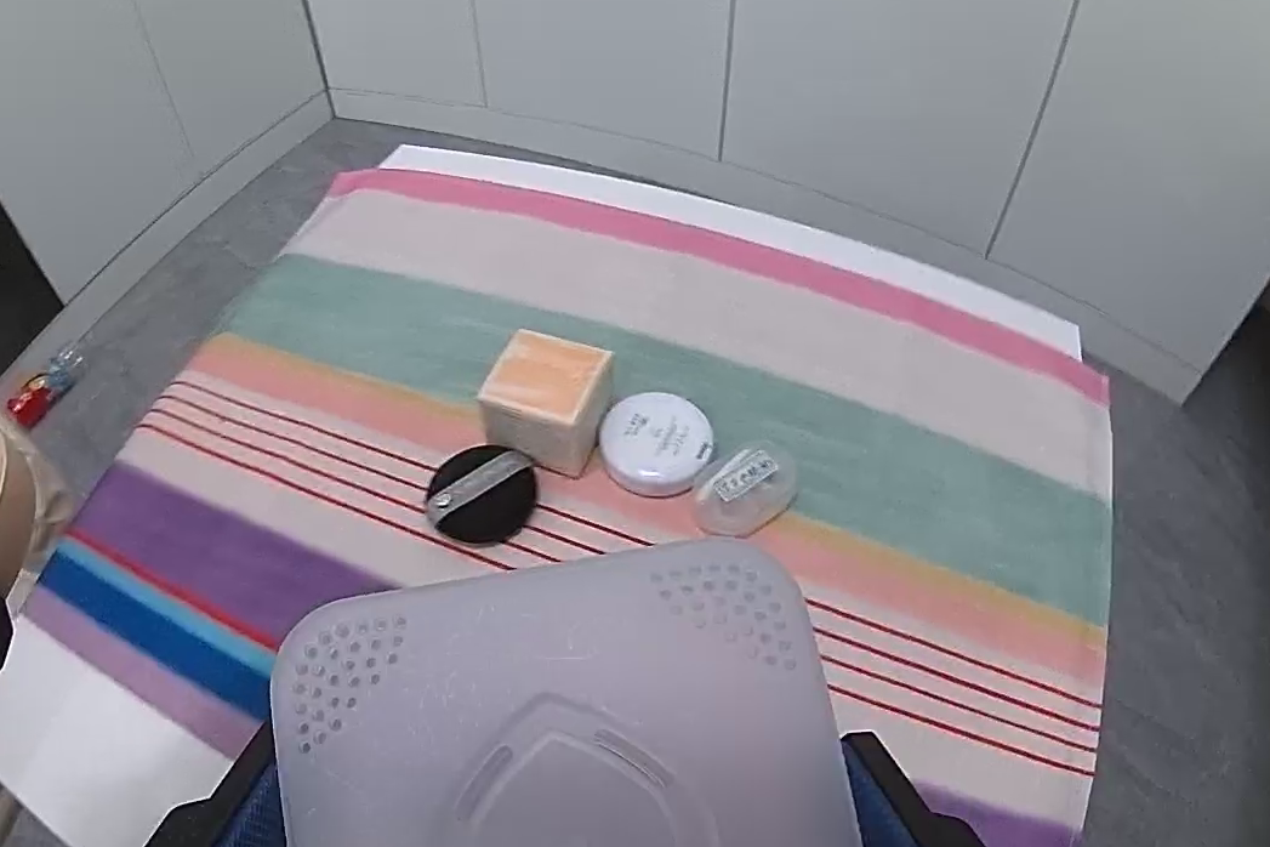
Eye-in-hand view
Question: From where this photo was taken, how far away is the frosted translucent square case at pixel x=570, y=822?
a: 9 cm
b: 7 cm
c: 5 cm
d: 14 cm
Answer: a: 9 cm

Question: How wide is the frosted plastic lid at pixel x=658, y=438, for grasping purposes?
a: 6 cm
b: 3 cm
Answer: a: 6 cm

